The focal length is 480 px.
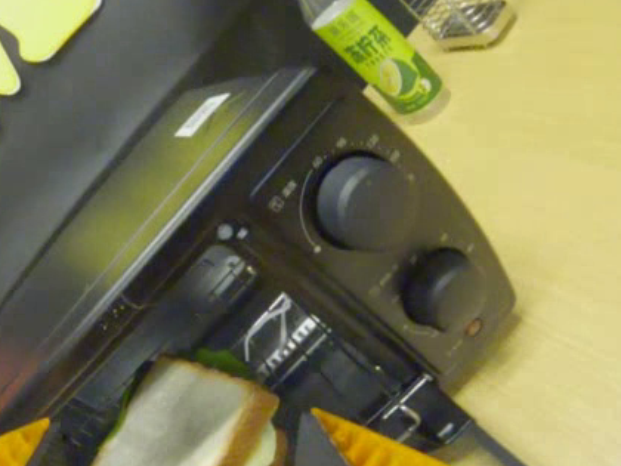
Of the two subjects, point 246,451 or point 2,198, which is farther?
point 2,198

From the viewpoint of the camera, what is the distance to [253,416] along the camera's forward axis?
168mm

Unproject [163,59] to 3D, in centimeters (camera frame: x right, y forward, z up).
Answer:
(-18.5, 59.3, 27.0)

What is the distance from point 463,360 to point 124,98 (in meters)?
0.562

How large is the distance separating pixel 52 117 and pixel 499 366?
1.969 ft

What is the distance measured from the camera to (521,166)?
31.3 centimetres

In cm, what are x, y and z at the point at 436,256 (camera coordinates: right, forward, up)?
(4.5, 16.6, -0.9)

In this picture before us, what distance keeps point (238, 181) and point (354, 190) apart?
1.26 inches

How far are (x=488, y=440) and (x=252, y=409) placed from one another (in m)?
0.117

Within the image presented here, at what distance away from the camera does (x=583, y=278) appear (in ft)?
0.734

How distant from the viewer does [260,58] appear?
637mm

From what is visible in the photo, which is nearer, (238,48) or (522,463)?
(522,463)

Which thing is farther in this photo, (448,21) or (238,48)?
(238,48)

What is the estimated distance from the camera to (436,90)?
42.8 centimetres

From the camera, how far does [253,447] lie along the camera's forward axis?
0.167m

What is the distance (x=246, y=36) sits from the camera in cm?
62.6

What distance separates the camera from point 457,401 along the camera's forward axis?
22.9cm

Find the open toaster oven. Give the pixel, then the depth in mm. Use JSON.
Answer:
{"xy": [258, 203], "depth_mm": 135}
